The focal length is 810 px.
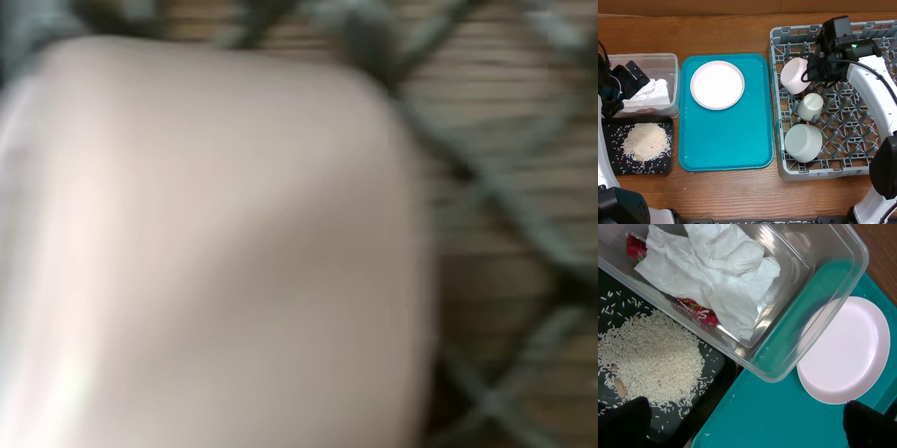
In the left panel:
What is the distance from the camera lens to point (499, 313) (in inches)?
8.40

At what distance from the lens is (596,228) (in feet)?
0.688

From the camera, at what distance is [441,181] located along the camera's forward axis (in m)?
0.217

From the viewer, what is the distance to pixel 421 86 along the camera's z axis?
0.217 m

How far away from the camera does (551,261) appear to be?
211 millimetres

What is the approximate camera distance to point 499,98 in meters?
0.215

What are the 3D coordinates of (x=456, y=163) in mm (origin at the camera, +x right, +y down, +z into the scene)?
(41, -15, 216)

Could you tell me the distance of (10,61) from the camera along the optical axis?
0.223 m

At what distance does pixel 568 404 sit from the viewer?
0.210 meters

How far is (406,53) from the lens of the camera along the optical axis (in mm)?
218

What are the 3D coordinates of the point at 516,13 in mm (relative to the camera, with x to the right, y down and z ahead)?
(56, -53, 214)
